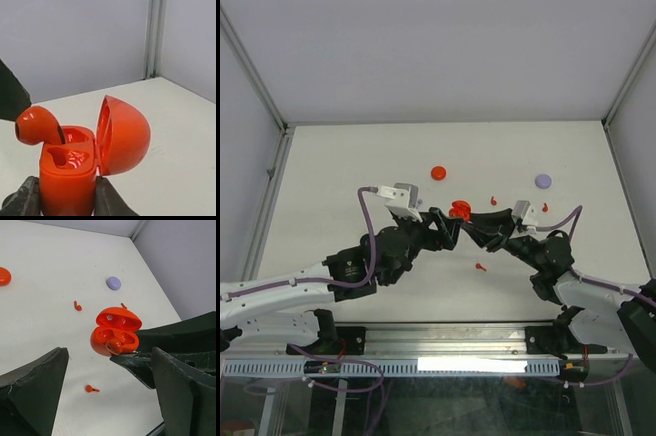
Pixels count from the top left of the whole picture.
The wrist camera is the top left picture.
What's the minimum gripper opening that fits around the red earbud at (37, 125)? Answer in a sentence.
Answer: For the red earbud at (37, 125), the width is 0.6 inches.
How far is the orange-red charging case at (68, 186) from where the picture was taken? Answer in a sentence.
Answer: The orange-red charging case at (68, 186) appears at a camera distance of 4.9 inches.
